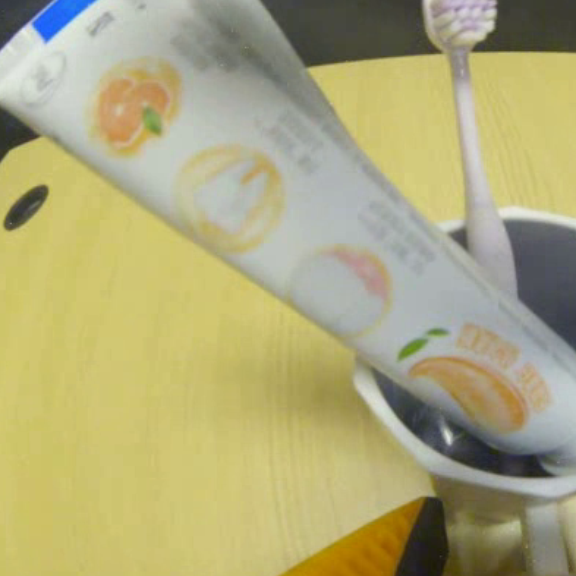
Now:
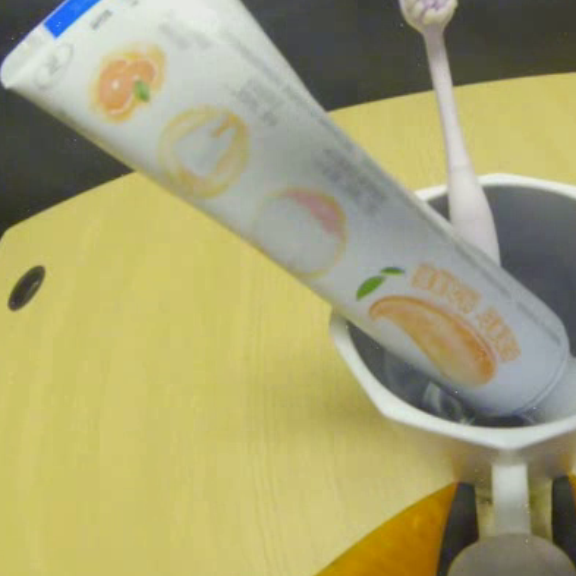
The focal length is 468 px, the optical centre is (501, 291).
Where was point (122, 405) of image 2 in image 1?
[124, 340]
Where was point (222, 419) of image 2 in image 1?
[239, 362]
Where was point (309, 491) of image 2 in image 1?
[336, 444]
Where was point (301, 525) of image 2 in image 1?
[323, 480]
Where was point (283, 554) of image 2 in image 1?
[300, 511]
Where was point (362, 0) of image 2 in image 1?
out of view
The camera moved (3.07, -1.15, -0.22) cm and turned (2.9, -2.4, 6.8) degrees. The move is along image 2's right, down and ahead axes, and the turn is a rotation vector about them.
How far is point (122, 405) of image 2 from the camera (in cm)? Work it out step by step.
Match in image 1: (124, 340)
Lens distortion: too large to triangulate
Depth ≈ 19.1 cm
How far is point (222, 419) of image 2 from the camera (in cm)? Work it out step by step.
Match in image 1: (239, 362)
Lens distortion: too large to triangulate
Depth ≈ 18.8 cm
